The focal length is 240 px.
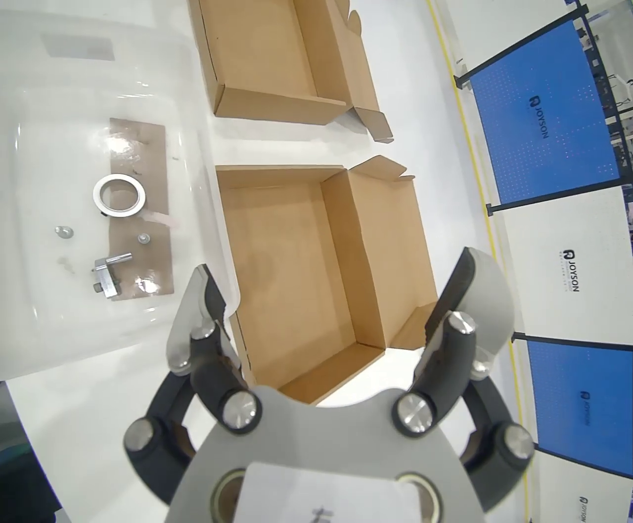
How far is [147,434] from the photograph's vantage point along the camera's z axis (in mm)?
62

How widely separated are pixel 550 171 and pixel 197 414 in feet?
10.354

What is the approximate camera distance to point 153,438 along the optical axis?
2.40 inches

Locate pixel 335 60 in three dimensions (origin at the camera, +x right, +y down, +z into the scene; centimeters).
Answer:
(1.4, -34.3, 41.6)

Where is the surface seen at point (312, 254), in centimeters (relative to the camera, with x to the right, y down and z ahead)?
(-2.3, 0.7, 40.5)

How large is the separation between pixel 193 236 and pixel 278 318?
16.8cm

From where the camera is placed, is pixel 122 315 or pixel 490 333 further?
pixel 122 315

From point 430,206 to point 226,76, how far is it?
2.019 metres

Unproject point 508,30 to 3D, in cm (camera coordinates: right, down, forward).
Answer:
(179.2, -220.0, 218.5)

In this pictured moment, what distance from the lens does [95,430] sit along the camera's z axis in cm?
21.9

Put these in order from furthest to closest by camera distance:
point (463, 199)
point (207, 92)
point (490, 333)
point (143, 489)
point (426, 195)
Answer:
point (463, 199) → point (426, 195) → point (207, 92) → point (143, 489) → point (490, 333)

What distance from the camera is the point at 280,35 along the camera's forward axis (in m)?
0.413

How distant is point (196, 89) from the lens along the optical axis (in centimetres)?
24.7

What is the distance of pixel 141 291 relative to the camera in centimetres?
26.2

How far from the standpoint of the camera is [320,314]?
403 mm

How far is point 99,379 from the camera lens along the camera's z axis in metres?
0.228

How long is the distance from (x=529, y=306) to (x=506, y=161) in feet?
5.292

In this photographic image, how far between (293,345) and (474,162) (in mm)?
3138

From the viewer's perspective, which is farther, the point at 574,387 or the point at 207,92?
the point at 574,387

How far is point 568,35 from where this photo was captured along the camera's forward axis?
5.954 ft

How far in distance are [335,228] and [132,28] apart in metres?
0.356

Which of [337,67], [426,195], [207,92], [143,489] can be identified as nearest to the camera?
[143,489]
